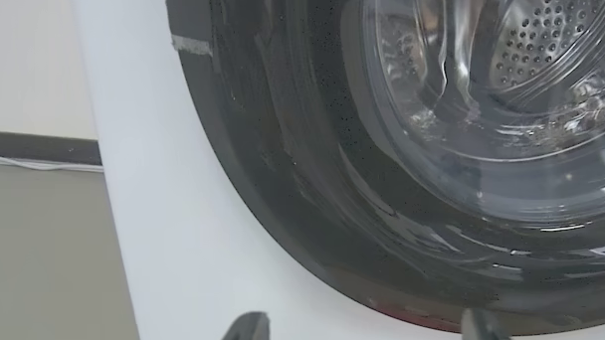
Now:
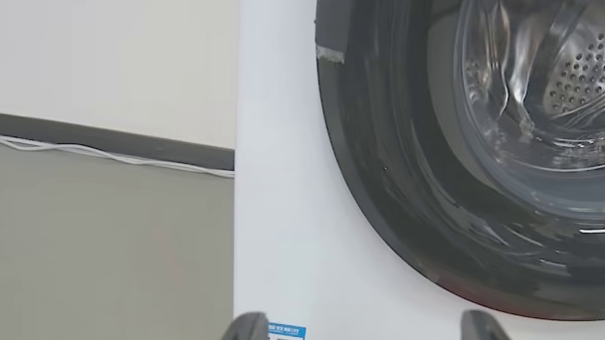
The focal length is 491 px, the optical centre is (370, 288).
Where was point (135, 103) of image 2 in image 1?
[40, 102]
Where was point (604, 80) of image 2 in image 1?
[554, 48]
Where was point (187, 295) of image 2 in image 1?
[107, 320]
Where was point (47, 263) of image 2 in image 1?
out of view
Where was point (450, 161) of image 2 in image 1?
[375, 161]
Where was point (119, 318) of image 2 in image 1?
out of view
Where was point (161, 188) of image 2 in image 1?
[76, 196]
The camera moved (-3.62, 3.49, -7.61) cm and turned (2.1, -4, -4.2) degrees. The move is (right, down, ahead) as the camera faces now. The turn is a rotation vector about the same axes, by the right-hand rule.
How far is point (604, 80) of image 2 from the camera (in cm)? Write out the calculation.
Match in image 1: (554, 48)
Lens distortion: small
Without the rotation = (554, 48) rotated by (-2.1, 4, 4.2) degrees = (608, 79)
Parallax in x = 608 - 604 = 4 px, too small to triangulate
Depth by eye ≈ 43.4 cm
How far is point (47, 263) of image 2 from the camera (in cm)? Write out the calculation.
Match in image 1: out of view, so can't triangulate
Depth by eye ≈ 82.7 cm
